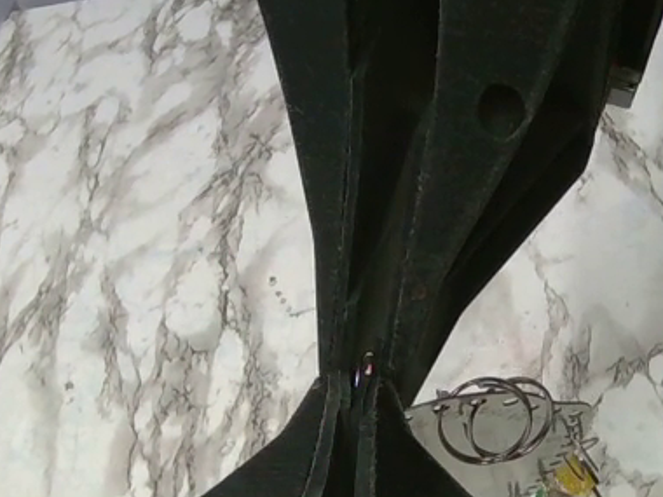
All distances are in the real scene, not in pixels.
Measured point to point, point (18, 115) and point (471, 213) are 70 cm apart.
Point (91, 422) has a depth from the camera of 48 cm.
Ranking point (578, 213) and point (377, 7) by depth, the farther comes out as point (578, 213).
